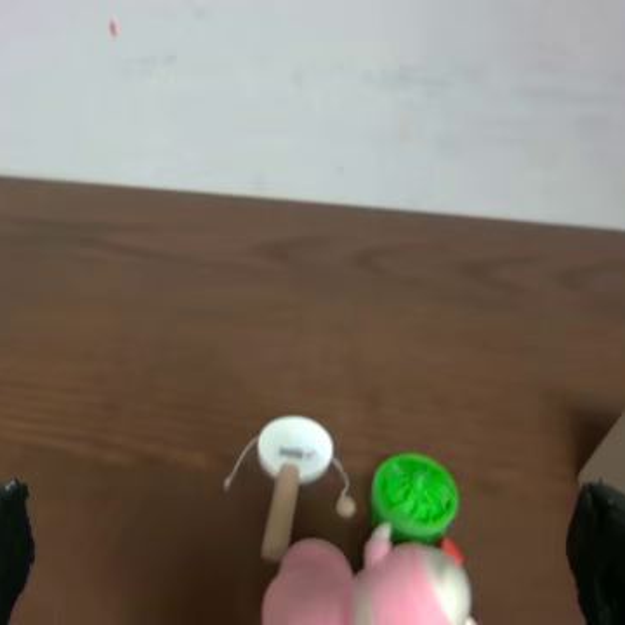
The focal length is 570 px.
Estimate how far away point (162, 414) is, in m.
0.40
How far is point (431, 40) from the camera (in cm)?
50.4
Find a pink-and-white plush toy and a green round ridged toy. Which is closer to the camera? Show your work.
Pink-and-white plush toy: at (410, 589), depth ≈ 27.9 cm
Green round ridged toy: at (414, 483), depth ≈ 34.4 cm
Compare the depths: 27.9 < 34.4
Closer to the camera: pink-and-white plush toy
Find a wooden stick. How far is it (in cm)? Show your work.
Location: (285, 488)
Opposite edges: (272, 562), (291, 466)
Span in the image = sqrt((291 - 272)^2 + (562 - 466)^2) = 98 px
True span ≈ 5.9 cm
Depth = focal length * true span / span in the image = 570 * 5.9 / 98 = 34.3 cm
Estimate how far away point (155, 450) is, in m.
0.38
